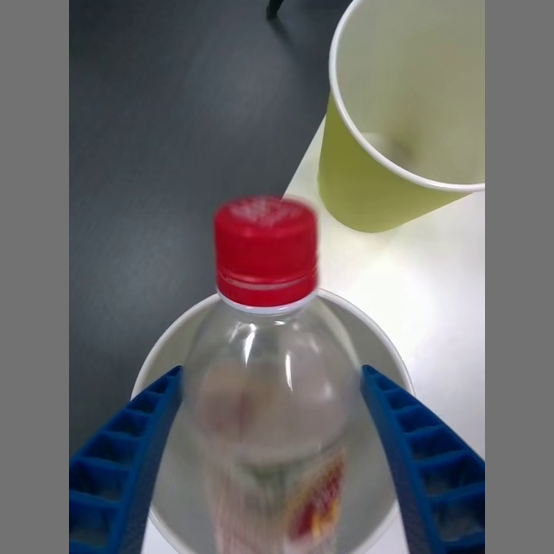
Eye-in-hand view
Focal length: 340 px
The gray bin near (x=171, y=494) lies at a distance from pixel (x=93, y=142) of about 136 cm.
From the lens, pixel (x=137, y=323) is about 118 cm away.
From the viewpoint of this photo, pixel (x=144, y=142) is 126 cm away.
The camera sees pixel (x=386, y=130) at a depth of 49 cm.
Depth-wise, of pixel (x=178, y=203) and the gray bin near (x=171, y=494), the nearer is the gray bin near (x=171, y=494).
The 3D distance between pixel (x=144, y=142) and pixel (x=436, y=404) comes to 126 cm.
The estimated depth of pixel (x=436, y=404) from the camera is 47 cm.
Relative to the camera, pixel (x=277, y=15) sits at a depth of 132 cm.
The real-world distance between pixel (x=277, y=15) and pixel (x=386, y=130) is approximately 117 cm.
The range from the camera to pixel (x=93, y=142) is 127 cm.
